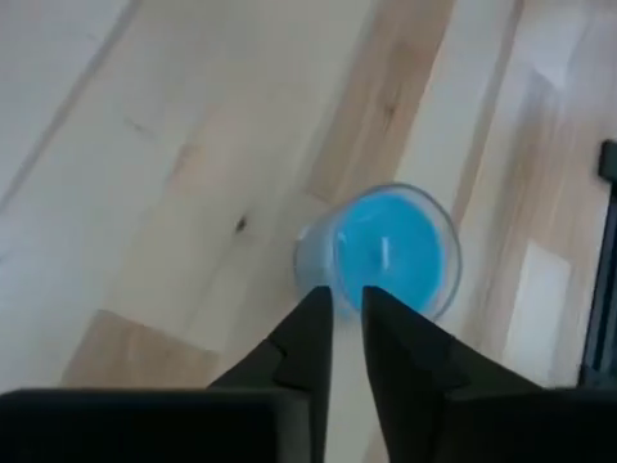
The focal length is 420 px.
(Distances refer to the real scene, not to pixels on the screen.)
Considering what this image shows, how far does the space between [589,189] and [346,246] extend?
19.1cm

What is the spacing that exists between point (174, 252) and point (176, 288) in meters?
0.014

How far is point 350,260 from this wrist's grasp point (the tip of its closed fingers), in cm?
3.6

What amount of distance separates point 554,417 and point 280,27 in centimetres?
19.2

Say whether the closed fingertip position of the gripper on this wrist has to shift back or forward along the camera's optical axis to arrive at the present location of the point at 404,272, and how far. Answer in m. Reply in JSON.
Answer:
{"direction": "forward", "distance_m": 0.041}

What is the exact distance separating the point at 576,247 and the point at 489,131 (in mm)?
86

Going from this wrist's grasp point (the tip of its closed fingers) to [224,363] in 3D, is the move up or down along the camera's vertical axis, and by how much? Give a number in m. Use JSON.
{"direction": "down", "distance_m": 0.030}

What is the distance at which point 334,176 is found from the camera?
0.619ft

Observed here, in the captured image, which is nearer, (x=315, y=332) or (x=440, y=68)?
(x=315, y=332)

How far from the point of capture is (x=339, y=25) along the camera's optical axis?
0.663 feet

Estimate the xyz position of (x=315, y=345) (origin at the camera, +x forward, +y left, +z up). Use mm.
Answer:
(72, -1, -20)

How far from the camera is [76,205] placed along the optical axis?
0.491 feet

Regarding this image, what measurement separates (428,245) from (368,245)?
2.5 centimetres

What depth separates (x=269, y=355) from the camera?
68 mm

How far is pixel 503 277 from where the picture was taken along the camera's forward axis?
0.215 meters

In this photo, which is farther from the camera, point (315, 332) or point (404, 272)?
point (404, 272)

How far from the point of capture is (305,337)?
7.5 centimetres

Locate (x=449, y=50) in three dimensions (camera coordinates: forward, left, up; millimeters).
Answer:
(225, -76, 98)

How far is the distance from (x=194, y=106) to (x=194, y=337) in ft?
0.303

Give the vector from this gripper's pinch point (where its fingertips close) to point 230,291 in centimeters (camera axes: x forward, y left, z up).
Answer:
(5.5, 4.2, -0.3)

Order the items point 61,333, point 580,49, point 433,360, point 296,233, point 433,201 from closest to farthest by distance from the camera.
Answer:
point 433,360
point 61,333
point 296,233
point 433,201
point 580,49

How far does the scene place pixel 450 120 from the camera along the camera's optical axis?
0.218 m

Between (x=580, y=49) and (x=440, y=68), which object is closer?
(x=440, y=68)

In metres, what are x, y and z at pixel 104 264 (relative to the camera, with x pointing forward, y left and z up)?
(0.150, 0.074, -0.012)

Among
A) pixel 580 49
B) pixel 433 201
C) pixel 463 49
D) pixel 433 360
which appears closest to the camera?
pixel 433 360

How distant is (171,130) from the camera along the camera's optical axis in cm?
16.6

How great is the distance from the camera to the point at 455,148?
21.6 cm
